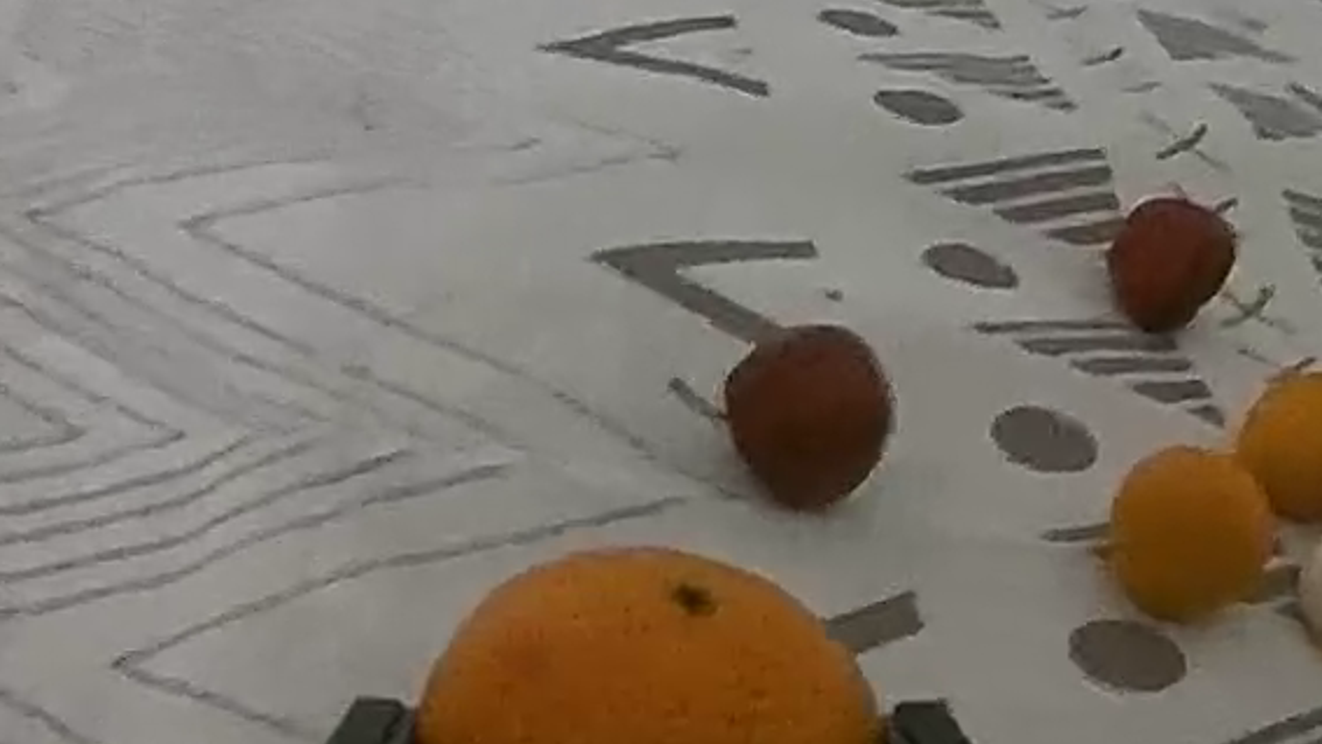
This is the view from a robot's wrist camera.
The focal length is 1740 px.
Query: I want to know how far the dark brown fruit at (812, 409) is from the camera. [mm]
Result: 239
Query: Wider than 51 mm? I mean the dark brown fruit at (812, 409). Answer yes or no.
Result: no
